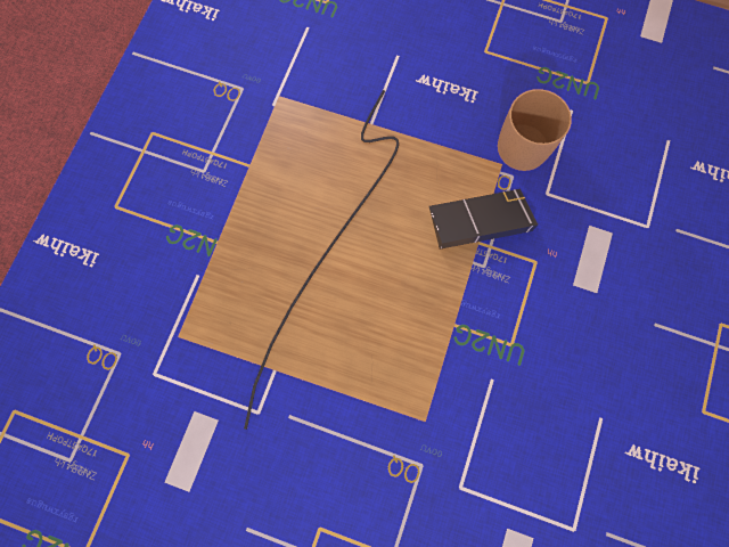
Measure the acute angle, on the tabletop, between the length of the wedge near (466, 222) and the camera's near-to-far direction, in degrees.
~77 degrees
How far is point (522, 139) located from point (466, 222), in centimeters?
~9.7 centimeters
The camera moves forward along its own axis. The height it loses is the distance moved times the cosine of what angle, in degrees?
~15 degrees
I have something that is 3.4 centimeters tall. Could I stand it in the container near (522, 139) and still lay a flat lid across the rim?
Yes
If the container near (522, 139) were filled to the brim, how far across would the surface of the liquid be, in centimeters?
~5.7 centimeters
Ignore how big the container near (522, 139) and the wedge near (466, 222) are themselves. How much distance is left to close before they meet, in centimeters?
~2.2 centimeters
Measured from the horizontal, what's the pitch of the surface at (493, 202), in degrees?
~23 degrees
